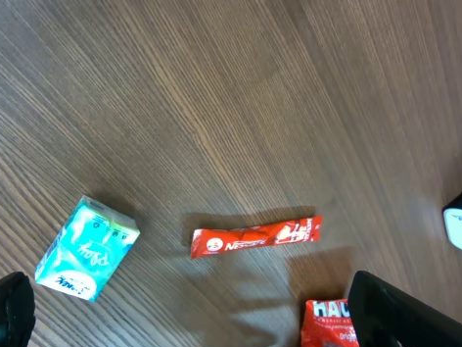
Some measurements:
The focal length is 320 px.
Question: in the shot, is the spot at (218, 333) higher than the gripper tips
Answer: no

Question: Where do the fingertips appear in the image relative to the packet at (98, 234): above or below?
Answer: below

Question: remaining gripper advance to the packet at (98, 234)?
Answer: around 12.9 cm

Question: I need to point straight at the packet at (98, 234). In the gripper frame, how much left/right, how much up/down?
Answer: left: 7.1 cm, down: 7.5 cm

